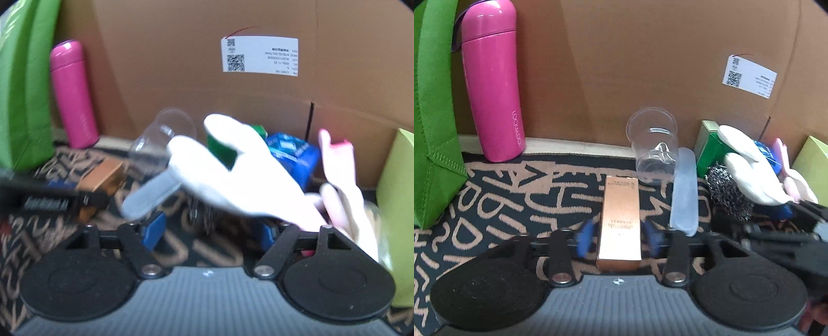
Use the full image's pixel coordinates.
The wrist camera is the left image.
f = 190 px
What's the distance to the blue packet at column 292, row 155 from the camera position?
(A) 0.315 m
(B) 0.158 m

B

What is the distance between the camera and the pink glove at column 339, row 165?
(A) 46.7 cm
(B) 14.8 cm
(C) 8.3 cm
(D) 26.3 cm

B

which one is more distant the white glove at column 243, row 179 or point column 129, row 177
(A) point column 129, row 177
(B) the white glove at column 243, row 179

A

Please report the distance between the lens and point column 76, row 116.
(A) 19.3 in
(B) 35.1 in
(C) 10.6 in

C

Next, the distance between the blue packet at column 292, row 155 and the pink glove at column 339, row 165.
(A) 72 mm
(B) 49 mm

B

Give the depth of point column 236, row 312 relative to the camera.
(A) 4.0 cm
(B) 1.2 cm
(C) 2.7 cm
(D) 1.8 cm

A

